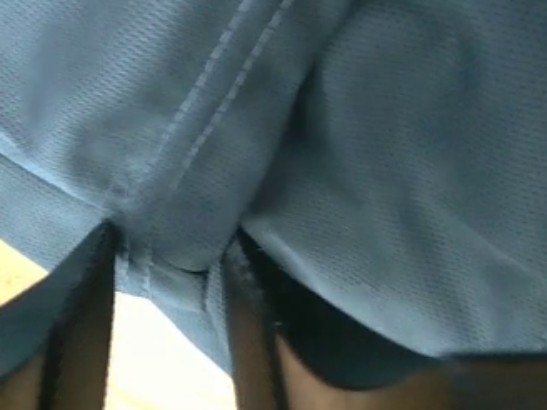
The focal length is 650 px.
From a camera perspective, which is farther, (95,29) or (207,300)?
(207,300)

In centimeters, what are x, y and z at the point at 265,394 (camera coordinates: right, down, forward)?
(-0.1, 2.3, 8.1)

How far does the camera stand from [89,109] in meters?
0.124

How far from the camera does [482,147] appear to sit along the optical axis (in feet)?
0.408

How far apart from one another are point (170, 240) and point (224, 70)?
40mm

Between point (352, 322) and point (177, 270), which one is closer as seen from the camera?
point (352, 322)

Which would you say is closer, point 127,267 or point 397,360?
point 397,360

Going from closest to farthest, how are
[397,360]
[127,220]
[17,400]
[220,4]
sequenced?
[17,400], [397,360], [220,4], [127,220]

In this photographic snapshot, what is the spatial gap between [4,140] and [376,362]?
0.318 feet

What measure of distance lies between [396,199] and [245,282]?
0.134 ft

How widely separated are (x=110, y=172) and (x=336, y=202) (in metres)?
0.048

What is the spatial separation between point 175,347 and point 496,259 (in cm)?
11.3

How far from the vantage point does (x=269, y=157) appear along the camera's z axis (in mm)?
133

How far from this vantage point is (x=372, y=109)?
127 millimetres

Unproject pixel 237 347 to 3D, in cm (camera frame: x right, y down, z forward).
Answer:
(-0.7, 2.4, 11.3)

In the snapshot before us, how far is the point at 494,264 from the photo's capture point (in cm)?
13.6

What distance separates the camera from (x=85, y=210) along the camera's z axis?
139mm

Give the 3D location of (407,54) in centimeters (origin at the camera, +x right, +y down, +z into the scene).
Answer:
(2.4, -2.8, 12.0)

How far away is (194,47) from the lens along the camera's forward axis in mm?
114

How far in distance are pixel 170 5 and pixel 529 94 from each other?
6.4 centimetres

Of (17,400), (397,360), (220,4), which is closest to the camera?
(17,400)

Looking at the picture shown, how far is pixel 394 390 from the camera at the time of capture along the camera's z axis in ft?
0.143

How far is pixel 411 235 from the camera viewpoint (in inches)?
5.46
